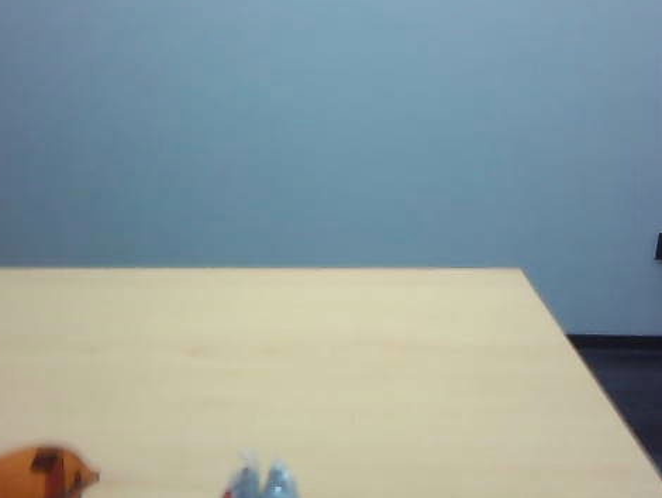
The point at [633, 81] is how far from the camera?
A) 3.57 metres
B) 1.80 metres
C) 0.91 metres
B
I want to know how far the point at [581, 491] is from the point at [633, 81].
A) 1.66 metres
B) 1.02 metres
A
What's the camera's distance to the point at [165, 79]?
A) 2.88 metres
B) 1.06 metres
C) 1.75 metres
C
